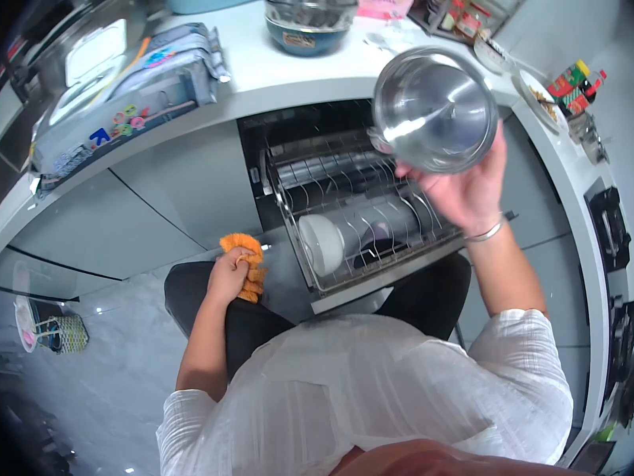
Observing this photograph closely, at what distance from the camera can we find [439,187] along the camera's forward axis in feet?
0.813

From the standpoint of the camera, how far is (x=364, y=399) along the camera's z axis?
7.99 inches

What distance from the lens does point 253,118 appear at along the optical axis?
332mm

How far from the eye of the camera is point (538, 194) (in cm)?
45.4

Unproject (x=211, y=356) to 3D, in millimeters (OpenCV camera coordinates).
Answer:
(-187, 205, 361)

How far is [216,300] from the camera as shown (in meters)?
0.418

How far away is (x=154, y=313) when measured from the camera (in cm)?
92.3

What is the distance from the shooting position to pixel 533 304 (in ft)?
0.786

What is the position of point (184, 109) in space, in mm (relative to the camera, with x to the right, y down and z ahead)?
(-138, -130, 198)

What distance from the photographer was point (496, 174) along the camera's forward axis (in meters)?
0.180

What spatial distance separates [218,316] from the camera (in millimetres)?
409
